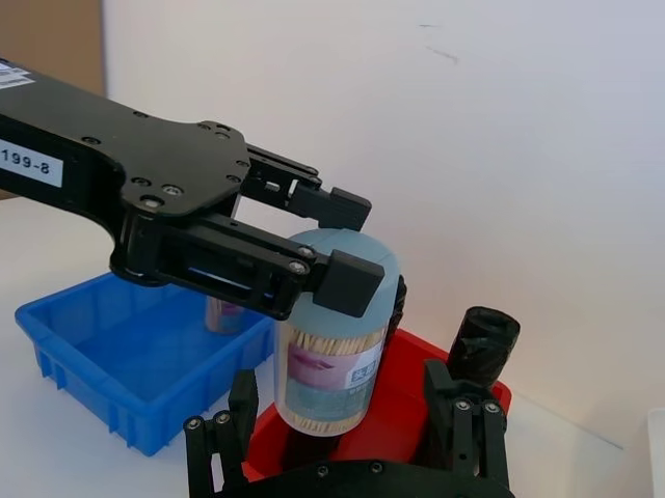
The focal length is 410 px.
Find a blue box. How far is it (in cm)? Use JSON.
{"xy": [130, 348], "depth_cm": 44.6}
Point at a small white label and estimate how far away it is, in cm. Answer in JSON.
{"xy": [28, 163], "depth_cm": 12.0}
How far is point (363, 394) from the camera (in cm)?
17.5
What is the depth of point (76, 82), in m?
0.696
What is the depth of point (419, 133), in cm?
47.9
